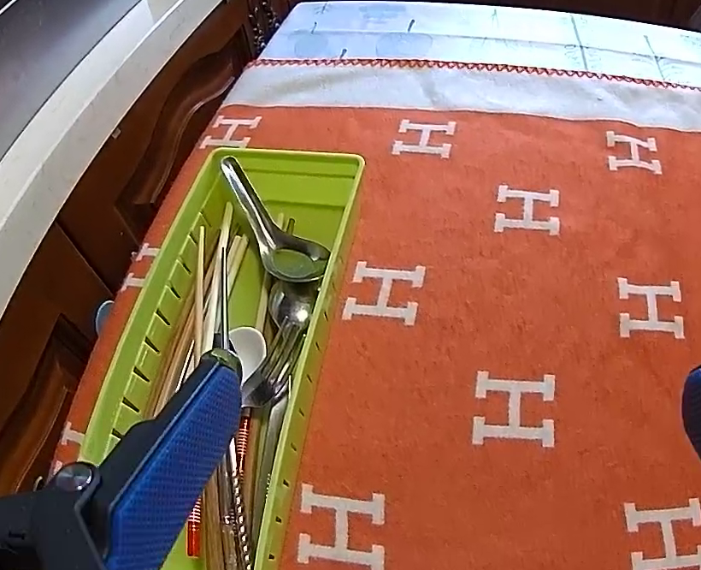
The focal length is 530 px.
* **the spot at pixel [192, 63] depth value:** 508 mm.
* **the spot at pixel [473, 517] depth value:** 253 mm.
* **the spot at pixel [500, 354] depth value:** 302 mm.
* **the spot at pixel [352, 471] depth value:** 279 mm.
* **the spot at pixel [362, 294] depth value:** 339 mm.
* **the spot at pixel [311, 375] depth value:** 293 mm.
